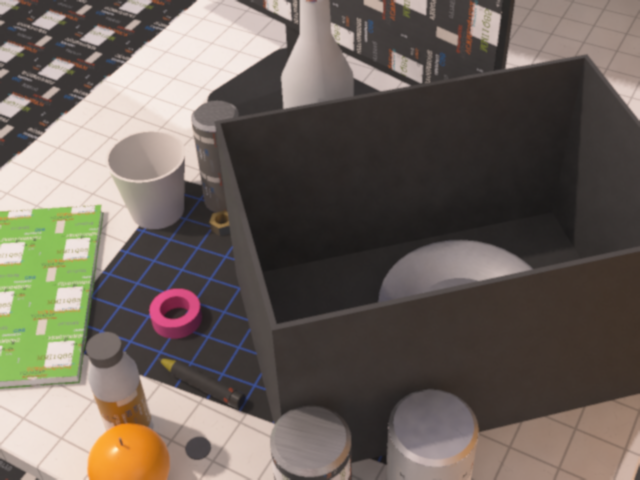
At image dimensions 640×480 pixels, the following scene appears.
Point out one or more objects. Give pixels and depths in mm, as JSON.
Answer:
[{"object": "nut", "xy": [220, 227], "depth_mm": 1064}, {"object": "marker", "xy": [205, 383], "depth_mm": 911}]

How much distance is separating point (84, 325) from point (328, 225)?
11.02 inches

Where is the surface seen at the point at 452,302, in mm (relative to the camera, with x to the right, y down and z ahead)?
(104, 49, 726)

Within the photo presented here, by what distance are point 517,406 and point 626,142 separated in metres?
0.270

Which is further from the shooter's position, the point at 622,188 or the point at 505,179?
the point at 505,179

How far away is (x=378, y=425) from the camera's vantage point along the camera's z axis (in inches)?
32.55

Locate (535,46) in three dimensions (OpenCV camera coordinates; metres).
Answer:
(0.308, -0.277, 1.318)

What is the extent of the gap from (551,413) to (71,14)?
7.216 ft

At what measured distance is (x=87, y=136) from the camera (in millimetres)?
1209

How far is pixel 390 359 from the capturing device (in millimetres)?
759

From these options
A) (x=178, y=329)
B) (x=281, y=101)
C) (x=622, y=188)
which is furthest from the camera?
(x=281, y=101)

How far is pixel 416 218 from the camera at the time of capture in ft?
3.374

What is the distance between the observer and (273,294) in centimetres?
100.5

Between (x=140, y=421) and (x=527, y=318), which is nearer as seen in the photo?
(x=527, y=318)

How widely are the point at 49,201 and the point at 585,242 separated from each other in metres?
0.633

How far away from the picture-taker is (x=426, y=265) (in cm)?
99.1

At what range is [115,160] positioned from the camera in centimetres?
106.2

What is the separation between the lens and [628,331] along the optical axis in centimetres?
82.0
